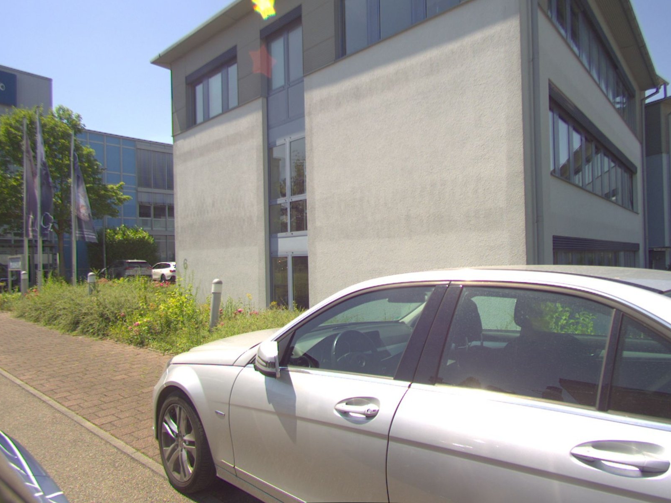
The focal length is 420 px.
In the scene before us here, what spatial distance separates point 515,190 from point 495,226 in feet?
2.34

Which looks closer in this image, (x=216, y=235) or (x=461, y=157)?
(x=461, y=157)

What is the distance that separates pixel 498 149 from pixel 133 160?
35.8 m

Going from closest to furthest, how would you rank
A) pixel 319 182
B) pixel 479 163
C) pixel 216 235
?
1. pixel 479 163
2. pixel 319 182
3. pixel 216 235

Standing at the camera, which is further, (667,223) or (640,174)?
(667,223)

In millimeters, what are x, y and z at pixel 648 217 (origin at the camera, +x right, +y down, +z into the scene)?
(15870, -1662, 20588)

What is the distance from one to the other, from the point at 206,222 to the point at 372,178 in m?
7.45

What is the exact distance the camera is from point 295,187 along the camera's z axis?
1292cm

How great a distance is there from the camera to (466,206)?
804cm

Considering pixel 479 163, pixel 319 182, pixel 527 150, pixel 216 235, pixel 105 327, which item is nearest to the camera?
pixel 527 150

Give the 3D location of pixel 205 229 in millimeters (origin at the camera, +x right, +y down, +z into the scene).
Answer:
(-4520, -752, 14838)

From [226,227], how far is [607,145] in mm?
12901

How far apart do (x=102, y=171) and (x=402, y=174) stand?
2845 cm

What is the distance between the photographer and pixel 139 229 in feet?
120

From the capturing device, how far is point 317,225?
10873 mm

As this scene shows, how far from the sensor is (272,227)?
12.7 m

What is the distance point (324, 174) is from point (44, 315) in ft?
24.2

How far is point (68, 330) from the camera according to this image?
350 inches

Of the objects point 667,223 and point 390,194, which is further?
point 667,223

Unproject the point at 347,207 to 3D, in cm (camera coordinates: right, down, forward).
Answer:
(29, -105, 1020)

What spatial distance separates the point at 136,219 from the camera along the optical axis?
3645 cm

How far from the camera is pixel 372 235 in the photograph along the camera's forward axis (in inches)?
380

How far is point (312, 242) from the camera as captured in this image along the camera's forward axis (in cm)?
1102
